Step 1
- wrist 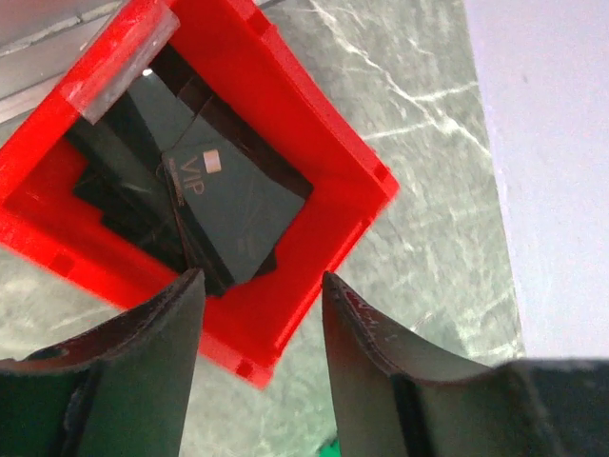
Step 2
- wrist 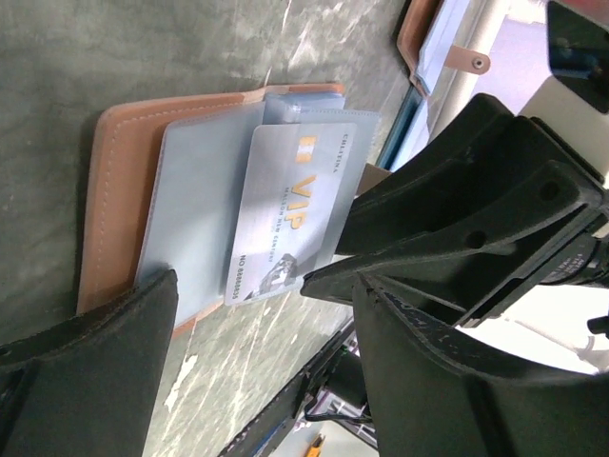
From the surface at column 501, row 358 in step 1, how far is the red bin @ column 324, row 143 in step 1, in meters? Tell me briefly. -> Estimated: 0.396 metres.
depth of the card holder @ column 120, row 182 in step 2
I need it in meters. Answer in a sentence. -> It's about 0.110 metres away.
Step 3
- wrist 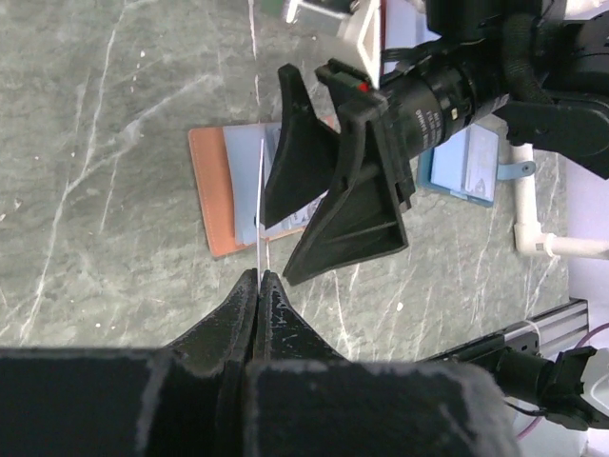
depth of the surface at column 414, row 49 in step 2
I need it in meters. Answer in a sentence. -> The camera is 0.290 metres from the surface at column 414, row 49 in step 2.
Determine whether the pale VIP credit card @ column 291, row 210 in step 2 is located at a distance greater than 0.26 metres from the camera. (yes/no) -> No
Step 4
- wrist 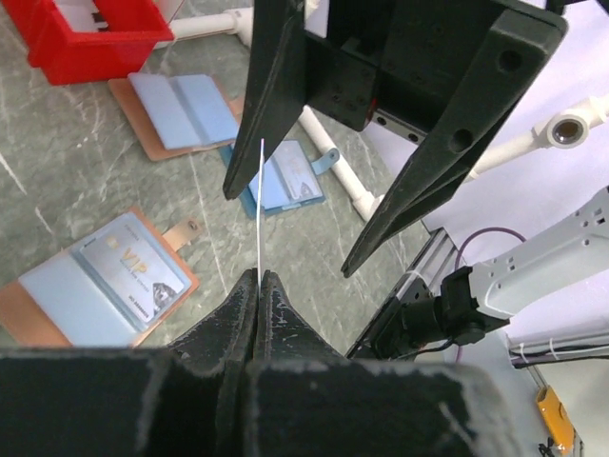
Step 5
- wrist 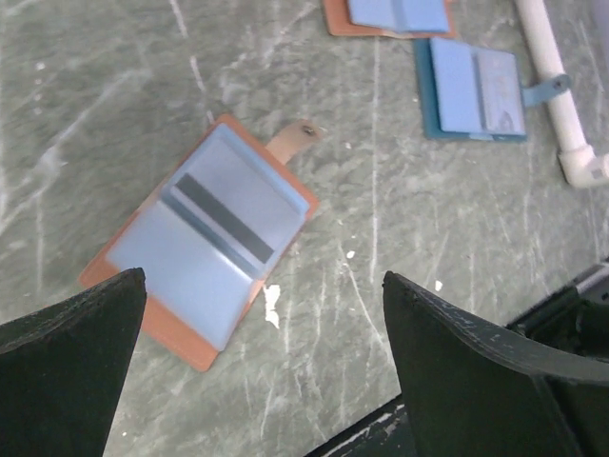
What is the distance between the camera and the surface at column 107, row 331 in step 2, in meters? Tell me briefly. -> Close to 0.088 metres.
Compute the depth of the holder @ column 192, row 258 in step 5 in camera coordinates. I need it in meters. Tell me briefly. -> Depth: 0.271 metres.
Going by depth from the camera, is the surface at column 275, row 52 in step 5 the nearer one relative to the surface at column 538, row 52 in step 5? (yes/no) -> Yes
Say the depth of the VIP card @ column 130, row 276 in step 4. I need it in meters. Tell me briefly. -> 0.361 metres, roughly.
